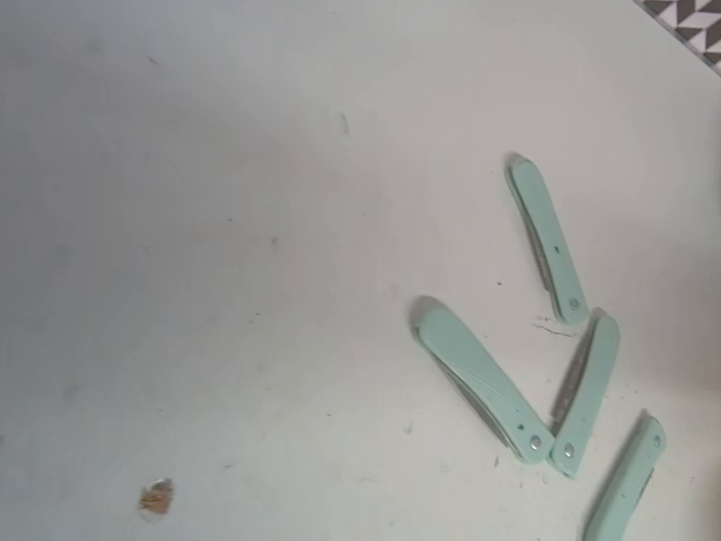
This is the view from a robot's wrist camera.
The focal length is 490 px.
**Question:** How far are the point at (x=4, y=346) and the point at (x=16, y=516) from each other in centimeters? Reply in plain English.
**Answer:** The 3D distance between the point at (x=4, y=346) and the point at (x=16, y=516) comes to 4.9 cm.

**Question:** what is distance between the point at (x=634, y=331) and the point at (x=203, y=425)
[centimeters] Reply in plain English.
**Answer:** The point at (x=634, y=331) and the point at (x=203, y=425) are 27.4 cm apart.

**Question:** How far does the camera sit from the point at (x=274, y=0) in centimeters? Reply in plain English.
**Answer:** The range from the camera to the point at (x=274, y=0) is 25.5 cm.

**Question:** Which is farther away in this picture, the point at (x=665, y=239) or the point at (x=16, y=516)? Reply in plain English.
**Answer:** Given the point at (x=665, y=239) and the point at (x=16, y=516), the farther one from the lens is the point at (x=665, y=239).

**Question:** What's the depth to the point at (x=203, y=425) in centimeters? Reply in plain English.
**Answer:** Relative to the camera, the point at (x=203, y=425) sits at a depth of 19.6 cm.

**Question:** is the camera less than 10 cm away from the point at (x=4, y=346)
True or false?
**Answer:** False.

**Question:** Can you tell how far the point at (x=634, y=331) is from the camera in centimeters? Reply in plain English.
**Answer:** From the viewpoint of this photo, the point at (x=634, y=331) is 31.0 cm away.

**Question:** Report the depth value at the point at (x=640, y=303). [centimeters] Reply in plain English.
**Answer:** The point at (x=640, y=303) lies at roughly 32.0 cm from the camera.

